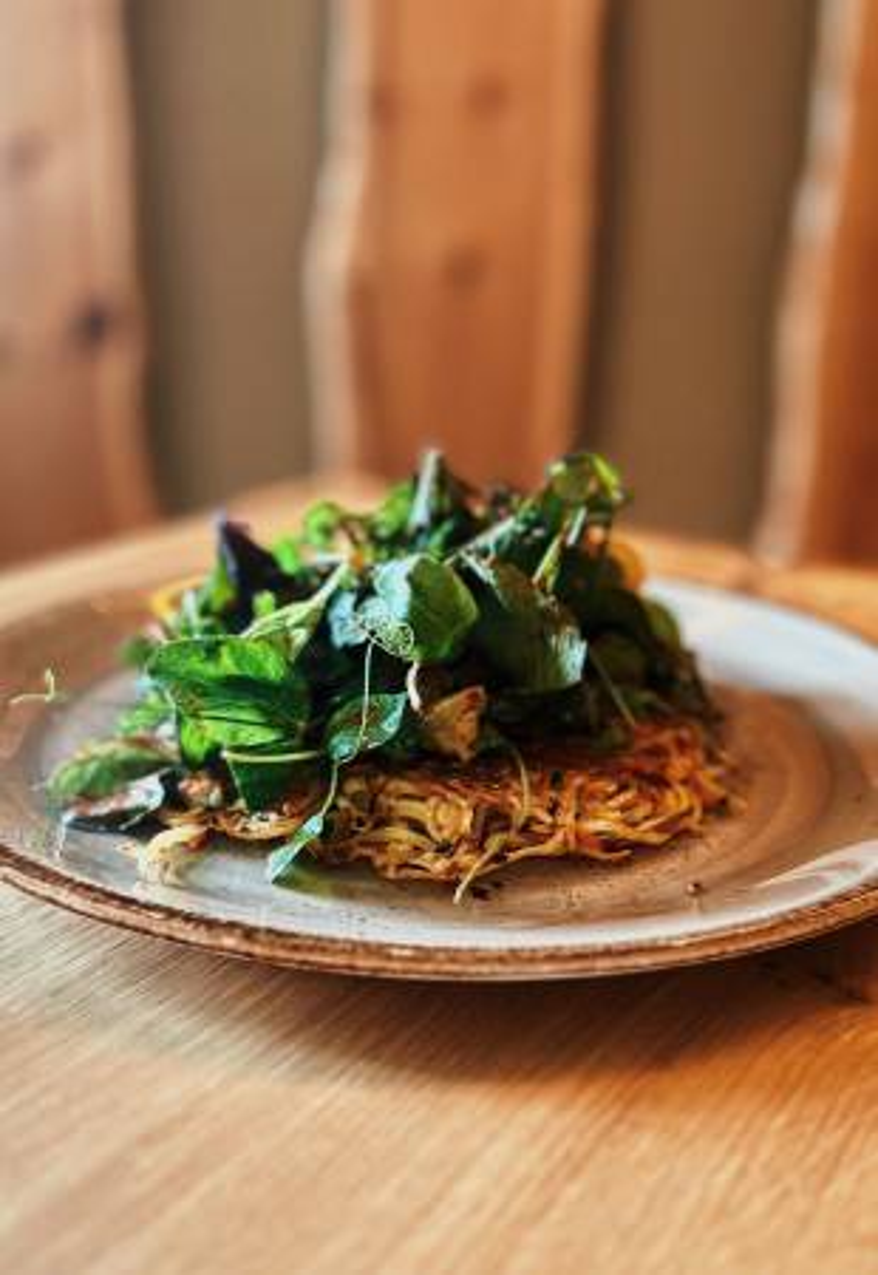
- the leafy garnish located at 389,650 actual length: 6 in
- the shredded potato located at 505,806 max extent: 6 in
